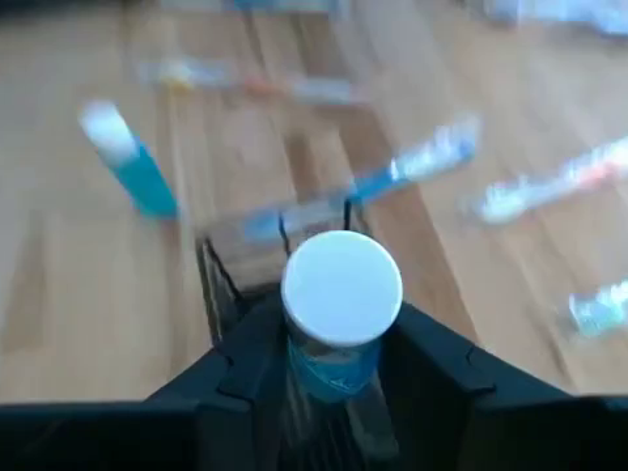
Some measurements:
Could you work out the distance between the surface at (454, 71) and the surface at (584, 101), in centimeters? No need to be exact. About 10 centimeters.
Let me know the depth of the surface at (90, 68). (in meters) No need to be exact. Its depth is about 0.38 meters.
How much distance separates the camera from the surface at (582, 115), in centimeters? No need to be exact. The surface at (582, 115) sits about 34 centimeters away.
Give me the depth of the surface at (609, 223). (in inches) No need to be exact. Roughly 12 inches from the viewpoint.
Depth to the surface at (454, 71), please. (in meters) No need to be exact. It's 0.36 meters away.
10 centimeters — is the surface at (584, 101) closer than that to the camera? no
